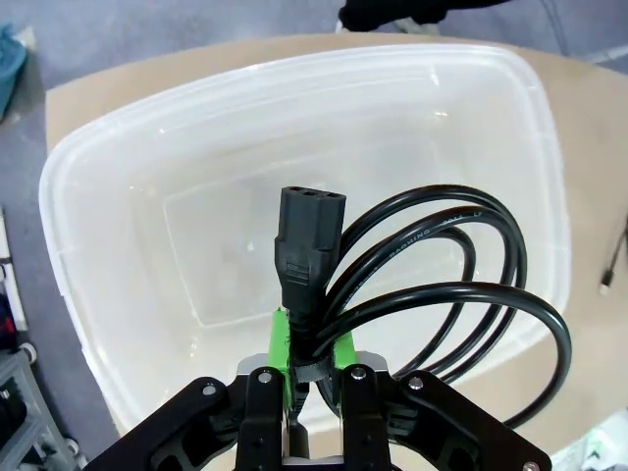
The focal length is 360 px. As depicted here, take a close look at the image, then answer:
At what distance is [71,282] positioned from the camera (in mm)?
173

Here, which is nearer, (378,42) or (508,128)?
(508,128)

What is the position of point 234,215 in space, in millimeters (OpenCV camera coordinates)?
(-63, -22, 283)

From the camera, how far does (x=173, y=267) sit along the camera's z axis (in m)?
0.28

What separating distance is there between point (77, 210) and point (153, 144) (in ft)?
0.21

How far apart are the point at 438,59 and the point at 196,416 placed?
21.9cm

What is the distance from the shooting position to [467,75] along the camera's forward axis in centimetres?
20.7

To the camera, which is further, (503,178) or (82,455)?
(82,455)

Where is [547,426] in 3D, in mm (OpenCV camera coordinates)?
(352, 276, 401)

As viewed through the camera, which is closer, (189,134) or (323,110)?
(189,134)

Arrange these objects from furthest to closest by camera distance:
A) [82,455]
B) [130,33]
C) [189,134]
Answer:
[82,455]
[130,33]
[189,134]

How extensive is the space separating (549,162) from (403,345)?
0.712 ft

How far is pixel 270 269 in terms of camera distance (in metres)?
0.30

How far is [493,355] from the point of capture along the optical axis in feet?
0.74

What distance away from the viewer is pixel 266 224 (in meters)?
0.29

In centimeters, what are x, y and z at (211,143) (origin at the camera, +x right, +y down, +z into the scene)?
(-7.5, -7.4, 25.2)

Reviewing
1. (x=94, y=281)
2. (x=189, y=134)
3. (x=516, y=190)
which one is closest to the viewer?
(x=94, y=281)

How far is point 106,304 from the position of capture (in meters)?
0.20

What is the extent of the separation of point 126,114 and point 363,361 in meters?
0.17

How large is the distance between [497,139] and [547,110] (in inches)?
2.03

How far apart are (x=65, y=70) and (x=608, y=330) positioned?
1687mm

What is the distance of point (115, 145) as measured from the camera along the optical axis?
180 millimetres

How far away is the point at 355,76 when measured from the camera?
0.20 m
